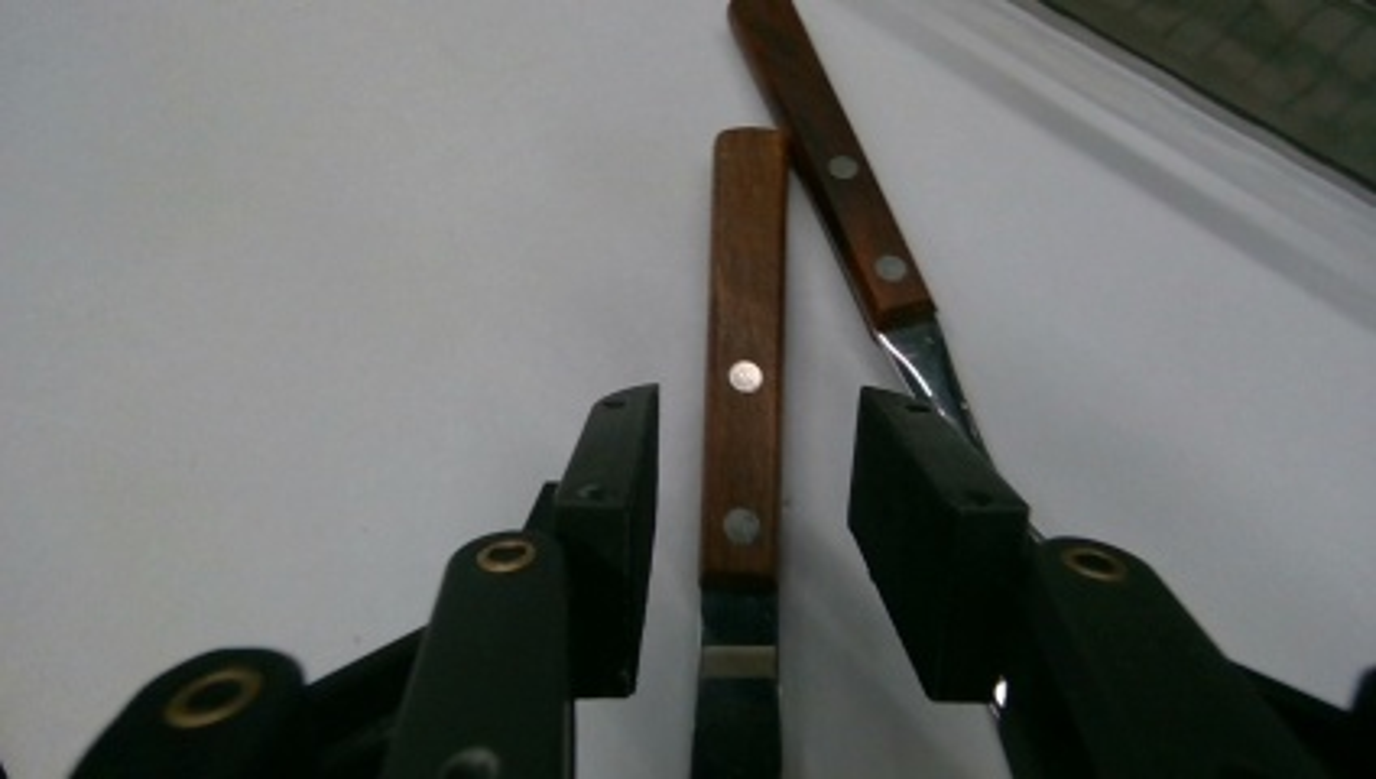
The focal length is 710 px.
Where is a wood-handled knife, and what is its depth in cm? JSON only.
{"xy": [738, 728], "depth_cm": 9.2}
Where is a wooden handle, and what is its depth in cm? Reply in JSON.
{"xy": [887, 284], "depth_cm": 13.8}
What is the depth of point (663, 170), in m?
0.162
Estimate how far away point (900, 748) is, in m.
0.110
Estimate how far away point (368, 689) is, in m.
0.063
